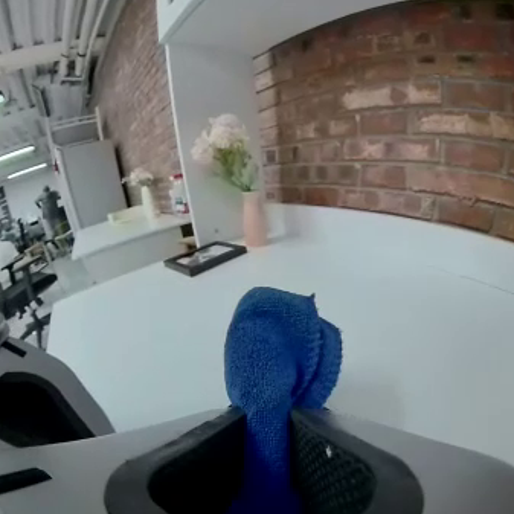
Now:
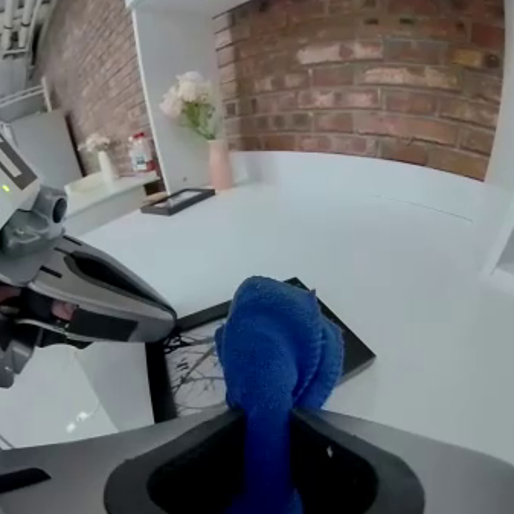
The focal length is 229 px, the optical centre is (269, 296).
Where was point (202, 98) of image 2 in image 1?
[235, 145]
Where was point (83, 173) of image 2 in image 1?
[128, 203]
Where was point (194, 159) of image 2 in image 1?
[228, 210]
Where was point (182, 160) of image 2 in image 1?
[214, 210]
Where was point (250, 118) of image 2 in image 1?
[291, 167]
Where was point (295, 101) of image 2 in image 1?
[340, 151]
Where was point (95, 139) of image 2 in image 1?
[138, 174]
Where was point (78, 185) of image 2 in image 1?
[120, 215]
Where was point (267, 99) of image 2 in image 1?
[310, 148]
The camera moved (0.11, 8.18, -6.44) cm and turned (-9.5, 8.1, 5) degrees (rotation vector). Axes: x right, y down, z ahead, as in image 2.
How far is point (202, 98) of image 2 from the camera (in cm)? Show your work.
Match in image 1: (235, 145)
Lens distortion: too large to triangulate
Estimated depth: about 38.9 cm
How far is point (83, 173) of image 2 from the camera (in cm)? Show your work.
Match in image 1: (128, 203)
Lens distortion: too large to triangulate
Estimated depth: about 167.2 cm
